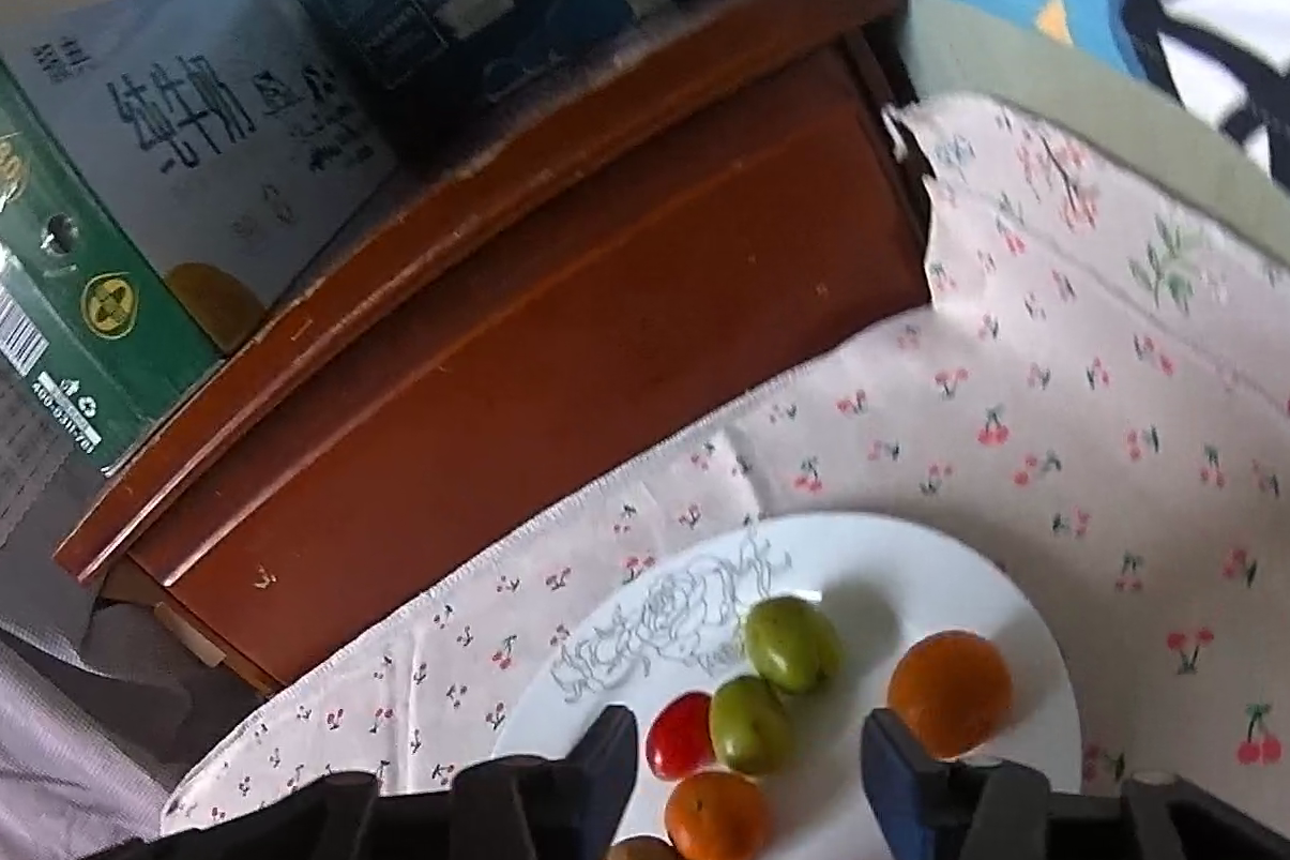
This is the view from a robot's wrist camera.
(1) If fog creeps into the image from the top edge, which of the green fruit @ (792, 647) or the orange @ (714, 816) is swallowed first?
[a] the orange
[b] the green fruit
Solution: [b]
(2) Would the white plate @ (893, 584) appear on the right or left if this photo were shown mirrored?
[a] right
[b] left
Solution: [b]
